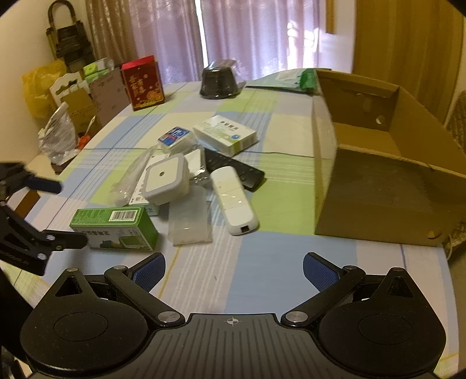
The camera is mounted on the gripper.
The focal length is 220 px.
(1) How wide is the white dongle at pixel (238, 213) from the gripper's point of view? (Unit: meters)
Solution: Roughly 0.036 m.
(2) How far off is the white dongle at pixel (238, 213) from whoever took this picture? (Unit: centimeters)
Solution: Roughly 27.4 cm.
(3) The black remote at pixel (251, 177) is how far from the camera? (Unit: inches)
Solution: Roughly 12.9 in.
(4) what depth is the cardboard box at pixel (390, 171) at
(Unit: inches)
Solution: Roughly 6.4 in.
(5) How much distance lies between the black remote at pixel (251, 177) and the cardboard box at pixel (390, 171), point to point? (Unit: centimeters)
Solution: Roughly 20.2 cm.
